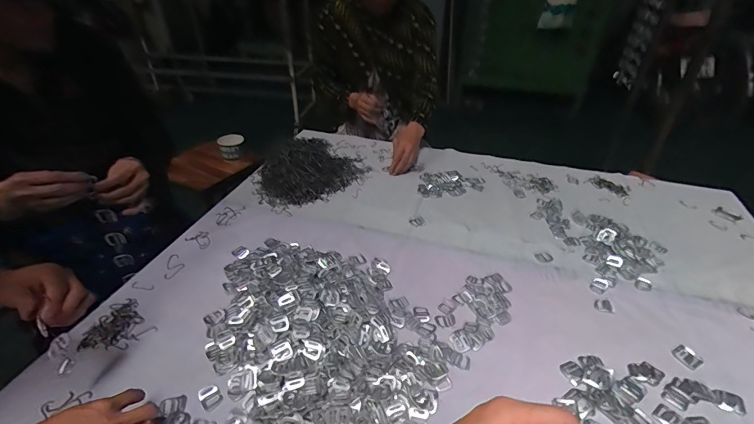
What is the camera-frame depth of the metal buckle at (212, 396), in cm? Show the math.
Edges: (203, 388), (214, 409)
True size across the line of sight ≈ 3.2 cm
Size in the image = √((214 - 203)² + (409 - 388)²) = 24 px
Focal length ≈ 390 px
Distance = focal length × true size / size in the image = 390 × 3.2 / 24 = 52.0 cm
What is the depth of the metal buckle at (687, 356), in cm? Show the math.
Edges: (675, 347), (699, 367)
True size across the line of sight ≈ 4.8 cm
Size in the image = √((699 - 675)² + (367 - 347)²) = 31 px
Distance = focal length × true size / size in the image = 390 × 4.8 / 31 = 60.4 cm
